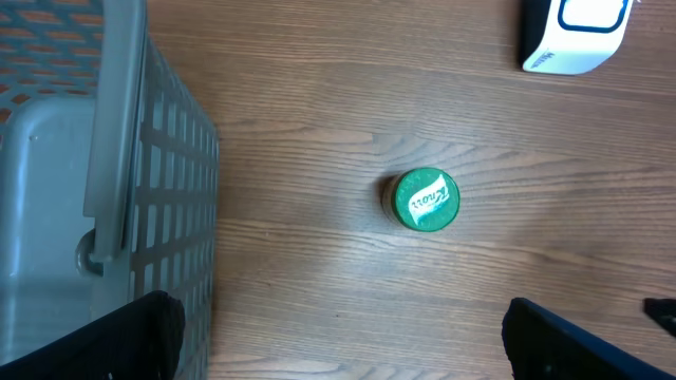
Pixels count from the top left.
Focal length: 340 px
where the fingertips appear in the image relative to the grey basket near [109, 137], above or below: Below.
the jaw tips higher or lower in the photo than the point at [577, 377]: Higher.
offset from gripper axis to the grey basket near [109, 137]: 3.9 inches to the left; 1.1 inches up.
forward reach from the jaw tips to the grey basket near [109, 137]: 2.8 inches.
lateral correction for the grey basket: 3.9 inches to the left.
